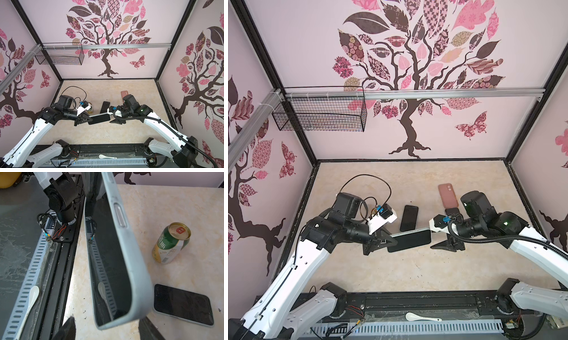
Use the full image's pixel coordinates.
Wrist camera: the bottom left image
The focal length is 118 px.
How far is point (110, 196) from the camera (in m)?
0.076
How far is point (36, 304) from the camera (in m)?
0.307
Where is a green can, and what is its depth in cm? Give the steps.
Location: (170, 242)
Edge pixels: (161, 234), (179, 251)
Size in pixels = √((179 - 161)² + (251 - 234)²) = 25 px
Actual size ≈ 6.2 cm
Depth = focal length × actual size / size in pixels = 118 × 6.2 / 25 = 29.3 cm
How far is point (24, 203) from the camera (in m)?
0.501
